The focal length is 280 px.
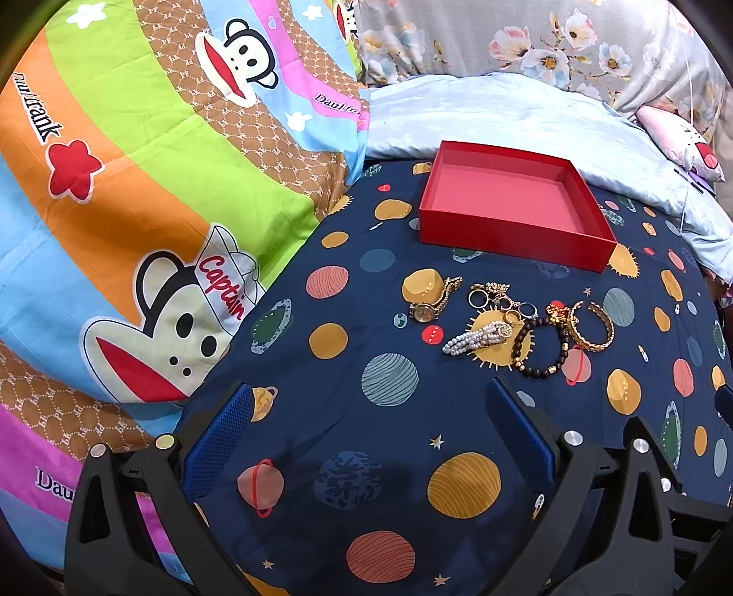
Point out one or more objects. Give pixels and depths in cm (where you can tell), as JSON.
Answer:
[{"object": "navy bed sheet", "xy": [348, 294], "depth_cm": 29.5}, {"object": "gold bangle", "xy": [591, 326]}, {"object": "red box", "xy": [513, 229], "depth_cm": 26.5}, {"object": "watch", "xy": [426, 312], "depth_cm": 25.6}, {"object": "bead bracelet", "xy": [541, 349]}, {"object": "pearl bracelet", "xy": [472, 337]}]

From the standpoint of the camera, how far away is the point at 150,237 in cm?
21.1

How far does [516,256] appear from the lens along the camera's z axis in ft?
0.952

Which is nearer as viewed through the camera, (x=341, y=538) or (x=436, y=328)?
(x=341, y=538)

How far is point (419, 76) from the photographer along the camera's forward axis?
0.890 m

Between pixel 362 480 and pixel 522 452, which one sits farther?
pixel 362 480

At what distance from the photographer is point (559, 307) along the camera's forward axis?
244mm

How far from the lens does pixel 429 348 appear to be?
24.3cm

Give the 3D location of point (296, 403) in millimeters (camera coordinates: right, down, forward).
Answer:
(-60, 90, 224)

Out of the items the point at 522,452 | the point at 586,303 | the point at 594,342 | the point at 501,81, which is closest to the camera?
the point at 522,452

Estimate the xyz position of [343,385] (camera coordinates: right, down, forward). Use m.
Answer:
(-0.020, 0.074, 0.230)

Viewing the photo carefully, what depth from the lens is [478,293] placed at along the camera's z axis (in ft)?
0.888

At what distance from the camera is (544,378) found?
202 millimetres

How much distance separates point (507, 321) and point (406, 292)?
106mm

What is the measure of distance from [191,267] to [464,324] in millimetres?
279

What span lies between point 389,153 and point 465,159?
140mm

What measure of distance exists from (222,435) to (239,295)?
0.247 metres

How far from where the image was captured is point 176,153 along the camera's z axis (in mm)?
241
